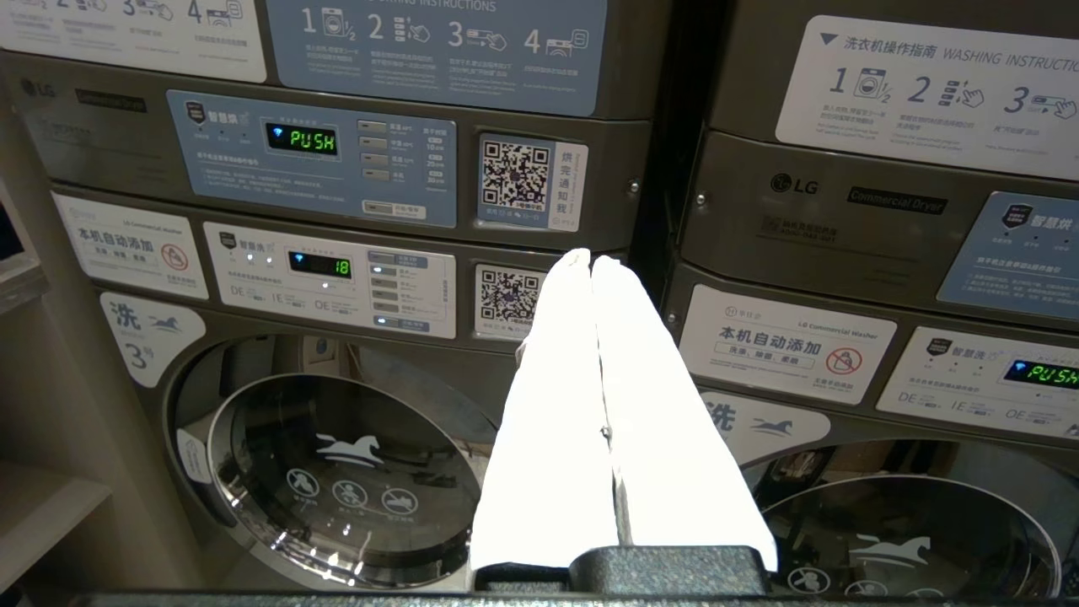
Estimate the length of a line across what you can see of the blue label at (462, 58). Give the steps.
True span ~ 28.1 cm
Edges: (276, 58), (601, 58)
Apparent span = 601 - 276 = 325 px
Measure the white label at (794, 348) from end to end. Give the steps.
True span ~ 19.2 cm
Edges: (684, 327), (878, 364)
Apparent span = sqrt((878 - 684)**2 + (364 - 327)**2) = 197 px
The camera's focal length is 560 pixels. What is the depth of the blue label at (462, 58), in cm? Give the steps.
Distance from the camera = focal length * true span / apparent span = 560 * 28.1 / 325 = 48.4 cm
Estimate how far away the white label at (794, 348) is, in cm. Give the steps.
Distance from the camera = focal length * true span / apparent span = 560 * 19.2 / 197 = 54.6 cm
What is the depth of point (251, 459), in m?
0.822
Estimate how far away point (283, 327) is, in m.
0.644
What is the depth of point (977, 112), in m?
0.421
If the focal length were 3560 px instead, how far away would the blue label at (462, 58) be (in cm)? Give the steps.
Distance from the camera = focal length * true span / apparent span = 3560 * 28.1 / 325 = 307.8 cm
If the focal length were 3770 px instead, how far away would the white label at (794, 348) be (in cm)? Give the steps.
Distance from the camera = focal length * true span / apparent span = 3770 * 19.2 / 197 = 367.4 cm
